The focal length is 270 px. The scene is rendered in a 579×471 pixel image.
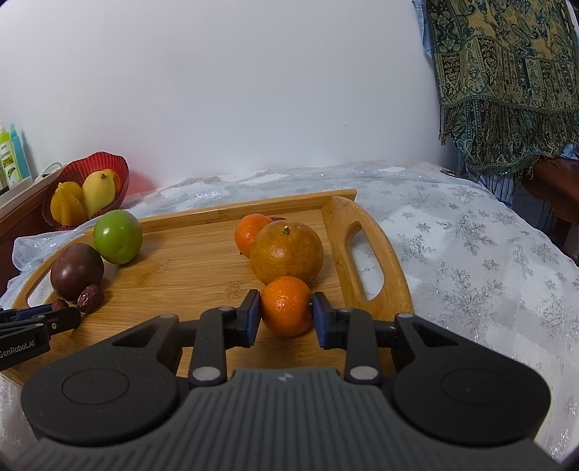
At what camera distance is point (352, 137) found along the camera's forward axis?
0.56m

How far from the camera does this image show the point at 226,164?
0.59 meters

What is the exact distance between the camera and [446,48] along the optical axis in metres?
0.41

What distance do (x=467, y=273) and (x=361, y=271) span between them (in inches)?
3.85

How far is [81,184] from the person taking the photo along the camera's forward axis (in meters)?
0.49

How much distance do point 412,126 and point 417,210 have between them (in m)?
0.35

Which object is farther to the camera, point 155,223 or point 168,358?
point 155,223

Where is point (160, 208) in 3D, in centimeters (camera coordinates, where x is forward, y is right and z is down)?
(41.3, -21.2, -3.8)

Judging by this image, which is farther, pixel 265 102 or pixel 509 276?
pixel 265 102

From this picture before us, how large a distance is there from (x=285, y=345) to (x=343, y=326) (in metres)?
0.07

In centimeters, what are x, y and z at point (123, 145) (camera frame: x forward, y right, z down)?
(54.6, -39.8, -20.9)

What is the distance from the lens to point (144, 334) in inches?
3.02

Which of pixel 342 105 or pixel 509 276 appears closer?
pixel 509 276

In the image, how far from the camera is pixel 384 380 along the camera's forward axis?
0.183 feet

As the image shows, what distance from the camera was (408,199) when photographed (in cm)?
32.9

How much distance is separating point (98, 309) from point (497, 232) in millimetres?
428

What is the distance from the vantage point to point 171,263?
251 millimetres

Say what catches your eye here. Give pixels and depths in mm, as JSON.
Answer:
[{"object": "small mandarin", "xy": [285, 305], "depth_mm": 137}]
